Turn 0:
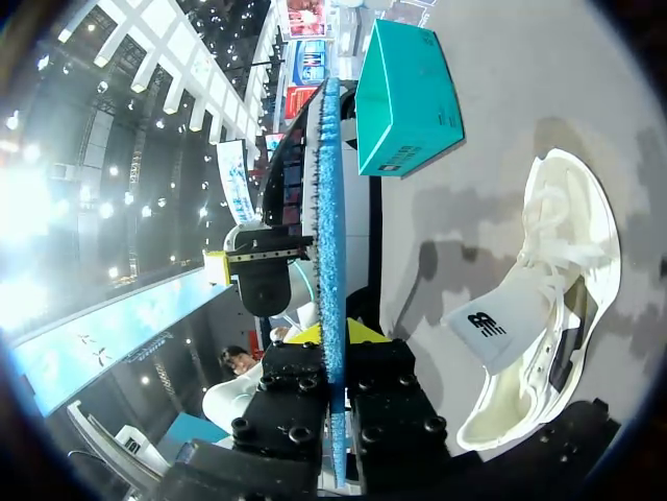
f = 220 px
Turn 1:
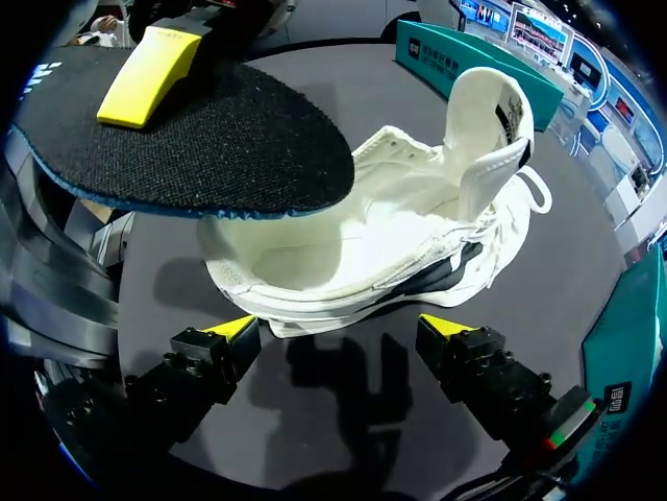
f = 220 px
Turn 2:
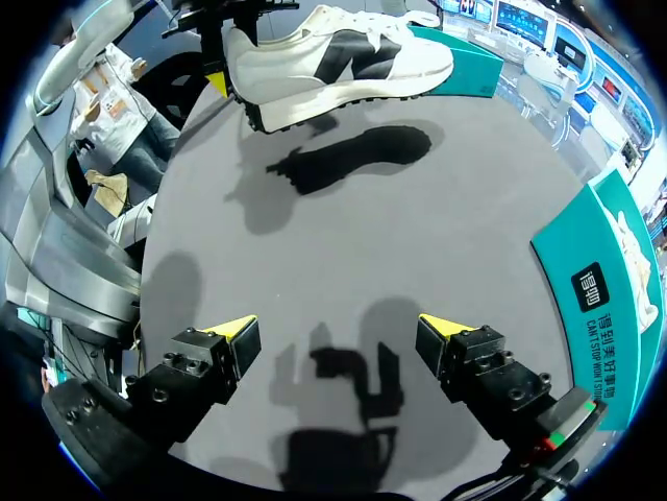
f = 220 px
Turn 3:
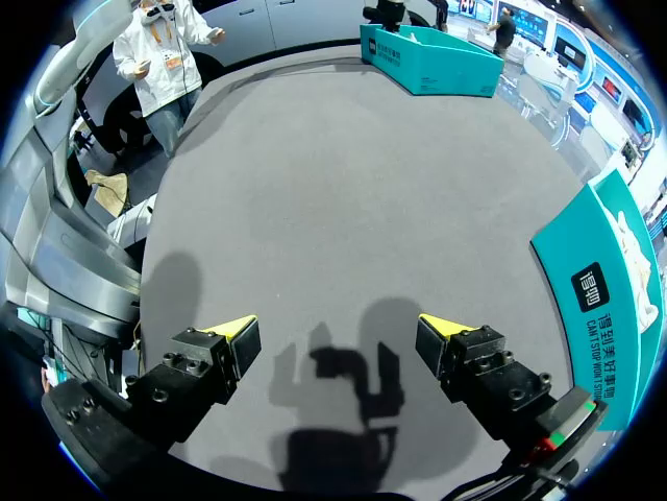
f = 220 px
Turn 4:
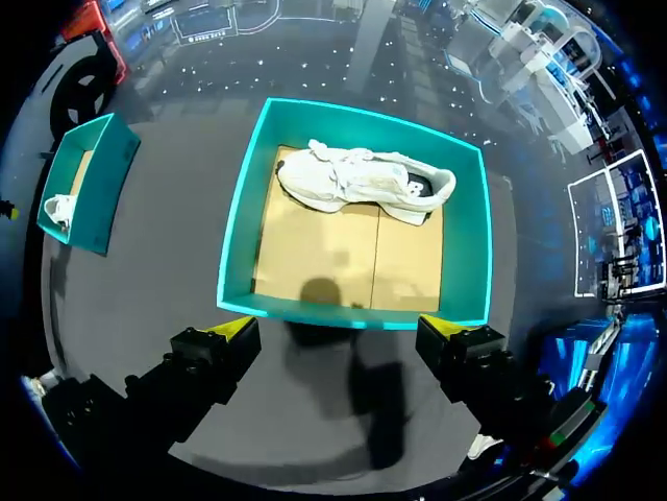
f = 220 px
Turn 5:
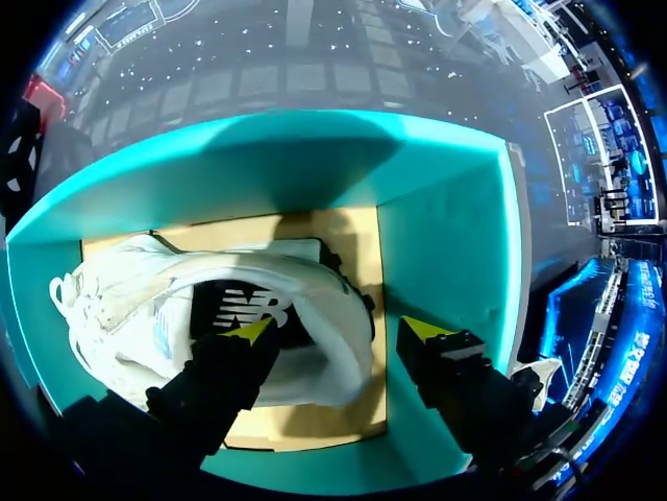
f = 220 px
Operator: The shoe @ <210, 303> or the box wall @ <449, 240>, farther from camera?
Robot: shoe
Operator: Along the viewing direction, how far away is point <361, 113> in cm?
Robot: 5.1
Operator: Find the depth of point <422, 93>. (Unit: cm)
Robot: 21.2
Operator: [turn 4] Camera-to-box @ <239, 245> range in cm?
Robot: 26.7
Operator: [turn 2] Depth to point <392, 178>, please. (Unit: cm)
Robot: 30.4
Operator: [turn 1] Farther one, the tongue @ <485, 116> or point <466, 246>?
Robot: point <466, 246>
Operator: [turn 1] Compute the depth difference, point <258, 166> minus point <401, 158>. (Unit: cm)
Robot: -5.8
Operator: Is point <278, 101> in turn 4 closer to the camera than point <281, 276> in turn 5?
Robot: No
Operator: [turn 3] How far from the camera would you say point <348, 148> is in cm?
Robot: 34.2
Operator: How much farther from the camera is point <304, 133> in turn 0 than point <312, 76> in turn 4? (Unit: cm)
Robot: 213.2
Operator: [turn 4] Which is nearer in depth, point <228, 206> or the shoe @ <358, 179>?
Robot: shoe @ <358, 179>
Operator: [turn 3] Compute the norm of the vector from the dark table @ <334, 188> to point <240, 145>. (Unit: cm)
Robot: 23.3
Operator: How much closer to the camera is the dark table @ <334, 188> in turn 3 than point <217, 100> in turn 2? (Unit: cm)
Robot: 22.4
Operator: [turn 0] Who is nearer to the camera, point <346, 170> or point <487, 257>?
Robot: point <487, 257>
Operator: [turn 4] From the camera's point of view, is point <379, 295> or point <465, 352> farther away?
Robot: point <379, 295>
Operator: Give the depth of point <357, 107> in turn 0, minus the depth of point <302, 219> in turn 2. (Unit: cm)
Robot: 36.0
